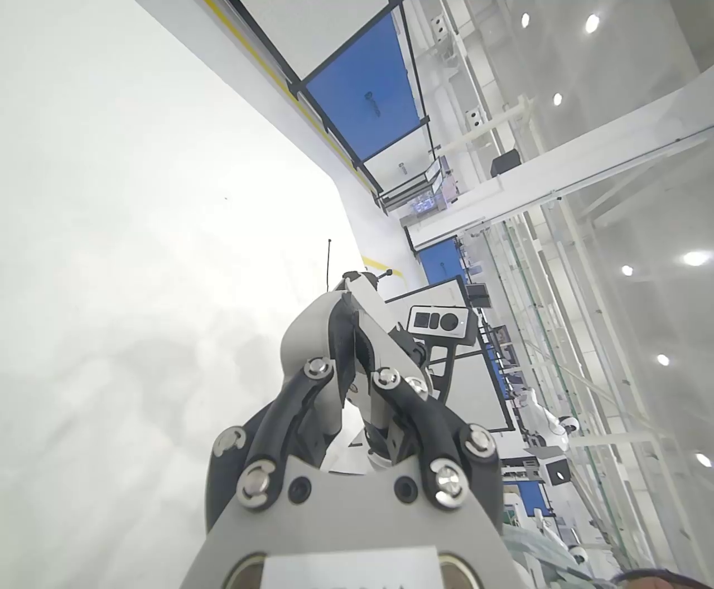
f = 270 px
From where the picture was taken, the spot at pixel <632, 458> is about 3898mm away.
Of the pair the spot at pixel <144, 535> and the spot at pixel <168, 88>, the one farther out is the spot at pixel <168, 88>.
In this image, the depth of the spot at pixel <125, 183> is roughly 211mm.
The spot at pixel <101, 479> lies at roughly 145mm from the camera.
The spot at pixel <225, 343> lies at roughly 248mm from the camera.
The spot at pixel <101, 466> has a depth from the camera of 147mm.
